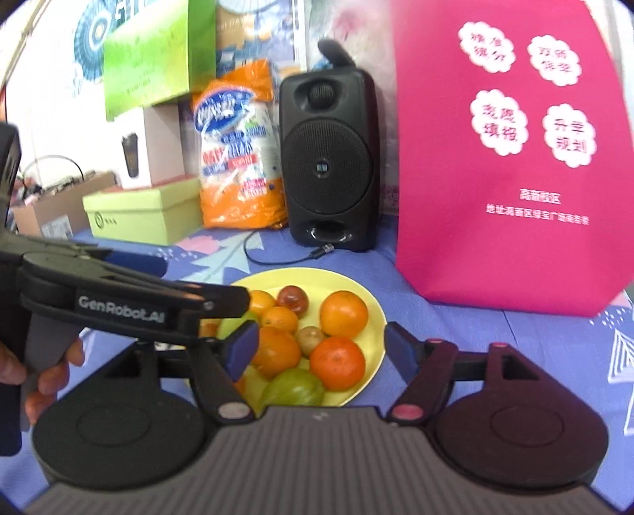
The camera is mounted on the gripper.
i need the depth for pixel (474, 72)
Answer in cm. 23.3 cm.
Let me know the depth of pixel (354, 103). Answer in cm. 30.1 cm.
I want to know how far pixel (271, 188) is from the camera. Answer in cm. 43.5 cm.
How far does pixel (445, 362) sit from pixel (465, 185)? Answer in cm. 22.0 cm.
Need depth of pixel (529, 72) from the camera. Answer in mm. 215 mm.
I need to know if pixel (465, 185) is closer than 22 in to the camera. Yep.
